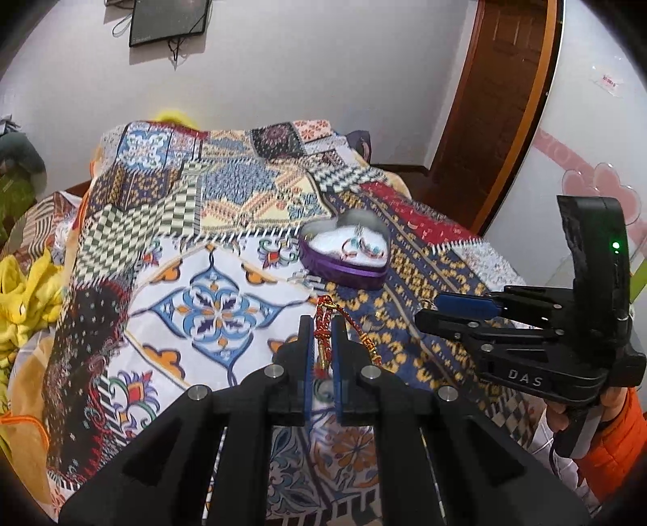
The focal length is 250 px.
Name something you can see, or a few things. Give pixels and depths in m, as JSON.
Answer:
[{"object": "wooden door", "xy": [497, 101], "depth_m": 1.205}, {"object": "purple heart-shaped tin", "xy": [352, 270], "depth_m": 0.235}]

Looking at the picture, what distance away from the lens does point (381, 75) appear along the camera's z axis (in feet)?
4.298

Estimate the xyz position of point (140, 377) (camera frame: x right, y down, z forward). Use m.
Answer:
(-0.124, 0.078, 0.119)

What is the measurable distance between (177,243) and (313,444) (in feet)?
0.752

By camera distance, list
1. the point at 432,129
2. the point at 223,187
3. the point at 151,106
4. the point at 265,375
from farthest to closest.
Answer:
the point at 432,129 → the point at 151,106 → the point at 223,187 → the point at 265,375

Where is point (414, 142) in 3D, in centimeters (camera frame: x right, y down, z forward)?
(77.0, -101.9, 187.0)

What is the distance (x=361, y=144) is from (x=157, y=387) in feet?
5.045

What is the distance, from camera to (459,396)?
0.204 feet

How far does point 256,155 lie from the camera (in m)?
0.650

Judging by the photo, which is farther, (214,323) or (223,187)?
(223,187)

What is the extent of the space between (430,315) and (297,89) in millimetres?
1491

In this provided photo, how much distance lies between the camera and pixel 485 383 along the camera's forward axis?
6.71 inches

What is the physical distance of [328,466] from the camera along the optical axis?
116 millimetres

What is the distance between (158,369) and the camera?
0.129m

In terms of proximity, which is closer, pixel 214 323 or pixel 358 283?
pixel 214 323

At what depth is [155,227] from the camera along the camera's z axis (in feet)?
0.800

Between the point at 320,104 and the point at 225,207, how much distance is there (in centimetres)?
137.1

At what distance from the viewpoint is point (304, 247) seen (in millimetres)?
249
